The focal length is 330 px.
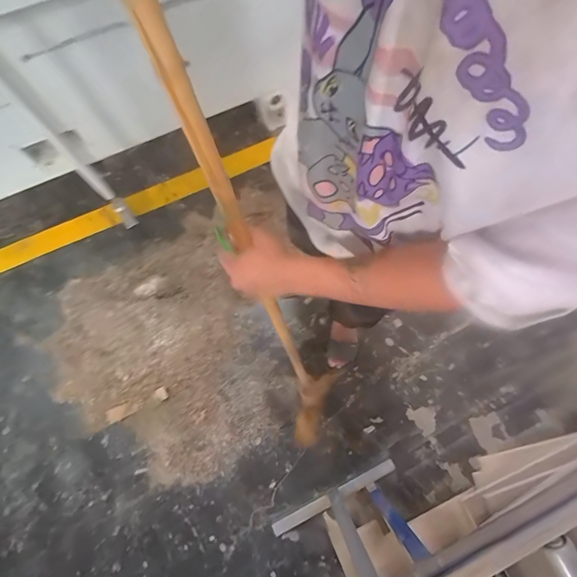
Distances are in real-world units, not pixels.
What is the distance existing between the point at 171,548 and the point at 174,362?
649 millimetres

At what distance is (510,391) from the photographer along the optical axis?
52.84 inches

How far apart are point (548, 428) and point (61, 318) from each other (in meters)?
2.01

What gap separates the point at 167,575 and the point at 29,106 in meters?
1.66

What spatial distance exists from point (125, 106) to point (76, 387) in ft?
3.62

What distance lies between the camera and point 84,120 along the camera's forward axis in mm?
1256

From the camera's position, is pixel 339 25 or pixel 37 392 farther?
pixel 37 392

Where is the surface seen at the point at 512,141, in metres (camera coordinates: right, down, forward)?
(0.136, -0.089, 0.202)

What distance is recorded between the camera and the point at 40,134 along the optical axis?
1.20 meters

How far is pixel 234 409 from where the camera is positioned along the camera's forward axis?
1301 mm

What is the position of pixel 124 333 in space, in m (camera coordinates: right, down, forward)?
(-0.633, 0.172, 1.284)

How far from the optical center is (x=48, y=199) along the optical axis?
1502mm

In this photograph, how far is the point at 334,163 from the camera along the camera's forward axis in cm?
37.3

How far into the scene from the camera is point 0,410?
1.29 m

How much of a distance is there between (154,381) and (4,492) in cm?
65.1

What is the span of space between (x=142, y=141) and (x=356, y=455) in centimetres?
158.7

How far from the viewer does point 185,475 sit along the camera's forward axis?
123.3 cm

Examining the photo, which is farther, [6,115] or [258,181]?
[258,181]

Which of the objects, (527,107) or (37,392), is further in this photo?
(37,392)

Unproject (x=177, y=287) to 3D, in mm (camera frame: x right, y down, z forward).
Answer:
(-461, -6, 1385)

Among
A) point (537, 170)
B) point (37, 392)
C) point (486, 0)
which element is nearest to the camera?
point (486, 0)

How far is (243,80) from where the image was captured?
4.520 ft

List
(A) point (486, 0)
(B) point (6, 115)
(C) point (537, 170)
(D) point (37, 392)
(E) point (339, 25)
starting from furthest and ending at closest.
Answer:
(D) point (37, 392) → (B) point (6, 115) → (E) point (339, 25) → (C) point (537, 170) → (A) point (486, 0)
